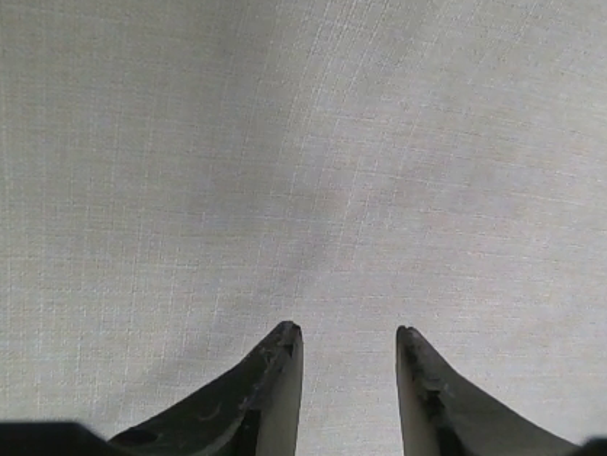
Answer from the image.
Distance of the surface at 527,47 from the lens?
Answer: About 7.1 in
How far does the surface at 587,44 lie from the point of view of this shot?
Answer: About 7.3 in
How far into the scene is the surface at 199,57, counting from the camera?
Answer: About 6.2 in
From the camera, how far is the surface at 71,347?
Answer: About 7.2 in
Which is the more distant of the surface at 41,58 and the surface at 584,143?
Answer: The surface at 584,143
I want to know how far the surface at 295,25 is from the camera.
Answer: About 6.3 in
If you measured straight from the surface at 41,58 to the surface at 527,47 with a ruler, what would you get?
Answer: About 5.6 in
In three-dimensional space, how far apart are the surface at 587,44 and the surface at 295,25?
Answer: About 3.9 in
